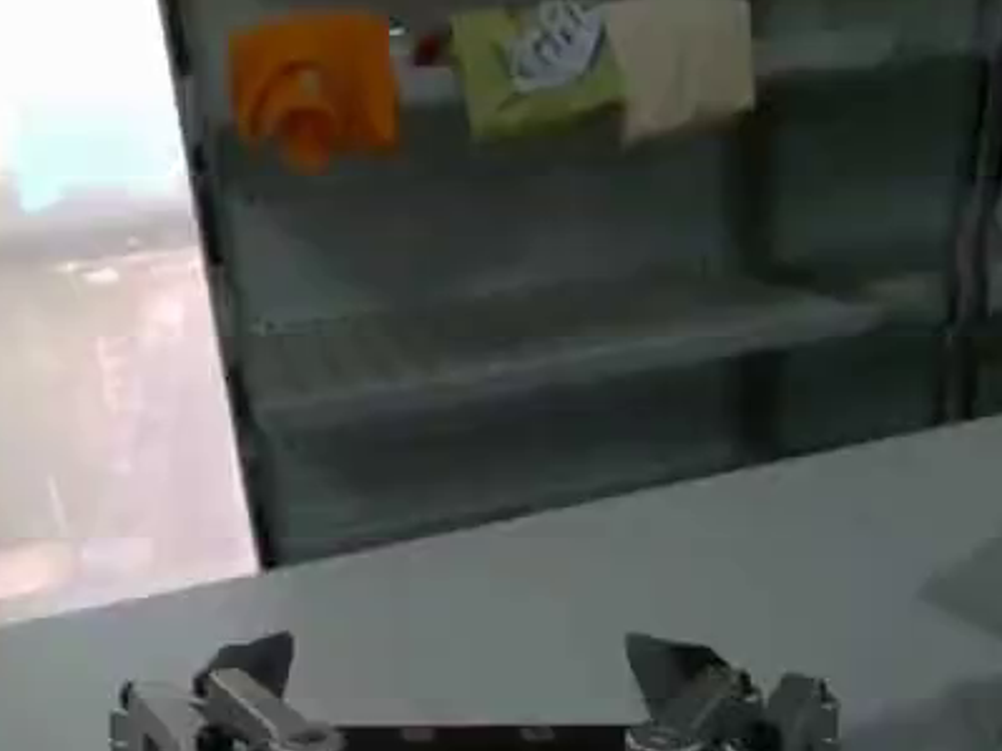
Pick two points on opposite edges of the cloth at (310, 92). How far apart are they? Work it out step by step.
Physical size ≈ 17.9 cm
Opposite edges: (235, 103), (394, 81)
Size in pixels = √((394 - 235)² + (103 - 81)²) = 161 px
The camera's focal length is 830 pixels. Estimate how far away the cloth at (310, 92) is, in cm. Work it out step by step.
Distance from the camera = focal length · physical size / size in pixels = 830 · 17.9 / 161 = 92.3 cm
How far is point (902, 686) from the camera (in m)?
0.346
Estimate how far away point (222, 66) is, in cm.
123.7
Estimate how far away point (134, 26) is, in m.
1.358
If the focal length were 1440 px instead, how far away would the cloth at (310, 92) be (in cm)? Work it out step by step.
Distance from the camera = focal length · physical size / size in pixels = 1440 · 17.9 / 161 = 160.1 cm
